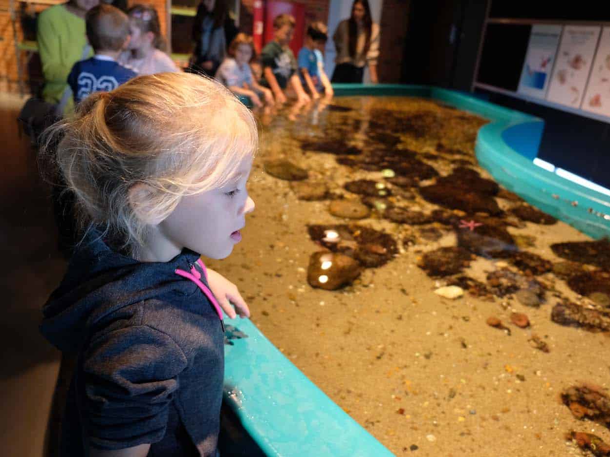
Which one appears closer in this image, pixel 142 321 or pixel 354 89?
pixel 142 321

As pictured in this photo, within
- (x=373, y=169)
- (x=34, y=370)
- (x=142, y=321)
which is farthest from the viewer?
(x=373, y=169)

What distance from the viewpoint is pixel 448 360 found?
5.74ft

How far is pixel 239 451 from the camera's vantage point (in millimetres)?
1224

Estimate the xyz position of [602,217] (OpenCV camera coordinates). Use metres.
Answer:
(1.99, -0.07, 3.00)

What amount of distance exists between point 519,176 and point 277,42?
356 cm

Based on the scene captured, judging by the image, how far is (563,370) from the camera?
175cm

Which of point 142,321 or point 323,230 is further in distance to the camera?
point 323,230

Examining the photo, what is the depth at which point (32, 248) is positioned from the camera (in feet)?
8.76

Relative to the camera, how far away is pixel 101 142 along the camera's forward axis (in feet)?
2.68

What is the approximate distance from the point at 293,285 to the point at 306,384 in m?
0.85

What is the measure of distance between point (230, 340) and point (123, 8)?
512 centimetres

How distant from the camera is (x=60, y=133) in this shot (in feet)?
3.36

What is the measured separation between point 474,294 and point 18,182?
341 cm

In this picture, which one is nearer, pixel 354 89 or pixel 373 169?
pixel 373 169

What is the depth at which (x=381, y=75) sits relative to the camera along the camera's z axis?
33.4 feet

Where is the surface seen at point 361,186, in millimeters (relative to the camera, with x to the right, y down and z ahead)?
(416, -307, 3336)

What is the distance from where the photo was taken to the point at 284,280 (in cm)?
218

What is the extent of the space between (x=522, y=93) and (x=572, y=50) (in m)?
1.02

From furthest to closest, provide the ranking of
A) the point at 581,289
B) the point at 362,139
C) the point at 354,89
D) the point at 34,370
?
the point at 354,89 → the point at 362,139 → the point at 581,289 → the point at 34,370

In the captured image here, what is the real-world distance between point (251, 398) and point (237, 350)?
0.19 m

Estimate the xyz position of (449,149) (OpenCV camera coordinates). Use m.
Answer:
(1.41, -0.77, 4.39)

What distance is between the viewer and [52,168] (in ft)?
3.42
